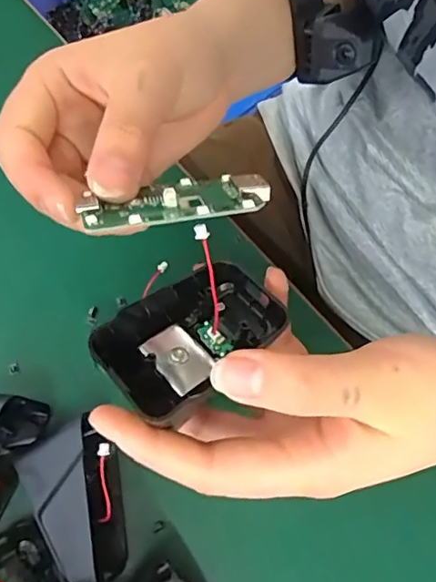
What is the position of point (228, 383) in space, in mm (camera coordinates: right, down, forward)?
(3, 28, 182)

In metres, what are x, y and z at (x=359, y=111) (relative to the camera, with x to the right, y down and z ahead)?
(0.097, -0.129, 0.361)

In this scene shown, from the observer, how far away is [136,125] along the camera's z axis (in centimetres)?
17.7

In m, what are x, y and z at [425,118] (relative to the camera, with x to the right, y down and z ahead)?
(0.126, -0.109, 0.319)

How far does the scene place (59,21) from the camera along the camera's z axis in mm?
779

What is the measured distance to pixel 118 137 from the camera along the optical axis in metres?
0.175

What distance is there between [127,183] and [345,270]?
9.69 inches

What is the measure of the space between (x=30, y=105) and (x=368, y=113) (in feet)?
0.820

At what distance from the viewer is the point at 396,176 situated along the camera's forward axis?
1.132ft

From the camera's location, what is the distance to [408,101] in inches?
12.87

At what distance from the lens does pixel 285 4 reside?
270 mm

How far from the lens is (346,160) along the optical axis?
0.381m

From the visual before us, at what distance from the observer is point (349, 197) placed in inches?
15.07

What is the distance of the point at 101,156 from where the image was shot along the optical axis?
0.172 meters
